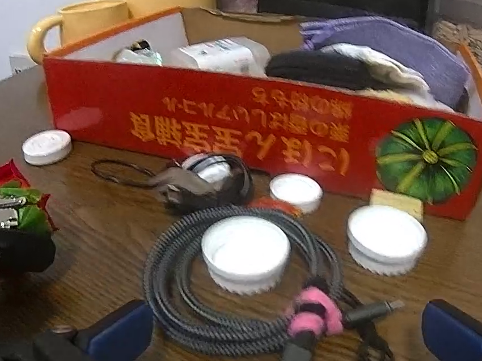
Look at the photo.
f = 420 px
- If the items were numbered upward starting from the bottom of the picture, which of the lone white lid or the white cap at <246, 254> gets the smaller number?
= the white cap
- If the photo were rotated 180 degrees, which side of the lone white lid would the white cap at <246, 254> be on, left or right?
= left
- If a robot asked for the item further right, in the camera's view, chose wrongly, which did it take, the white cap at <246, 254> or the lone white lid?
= the lone white lid
